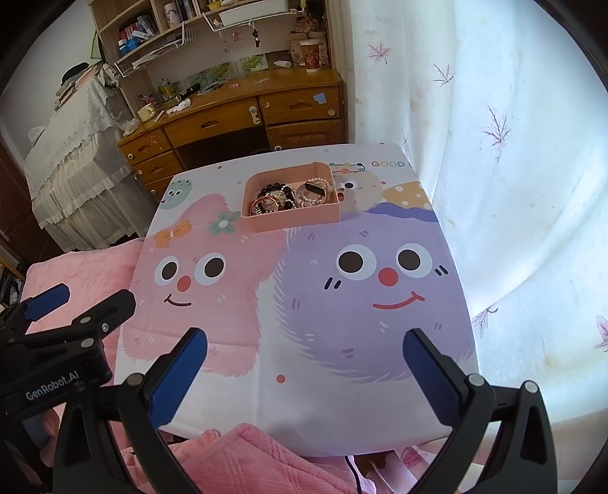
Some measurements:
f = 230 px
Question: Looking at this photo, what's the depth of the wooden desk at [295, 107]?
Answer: approx. 81.7cm

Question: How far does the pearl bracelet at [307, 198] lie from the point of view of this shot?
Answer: approx. 46.2cm

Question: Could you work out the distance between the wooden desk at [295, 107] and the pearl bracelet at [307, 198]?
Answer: approx. 62.3cm

